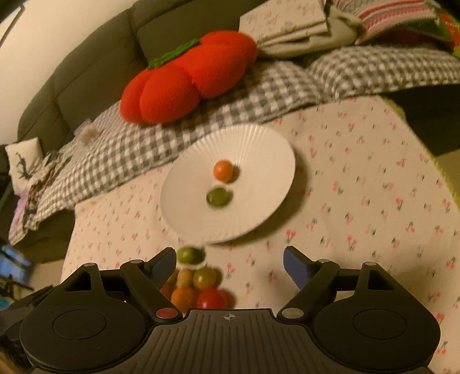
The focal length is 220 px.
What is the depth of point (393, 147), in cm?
25.0
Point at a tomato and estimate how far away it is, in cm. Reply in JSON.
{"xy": [211, 297], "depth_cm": 22.4}
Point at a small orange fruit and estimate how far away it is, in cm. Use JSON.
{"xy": [224, 168], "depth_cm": 33.1}
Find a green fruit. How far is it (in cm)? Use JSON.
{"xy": [205, 278], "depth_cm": 24.9}
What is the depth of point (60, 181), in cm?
58.6
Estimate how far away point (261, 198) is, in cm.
28.5
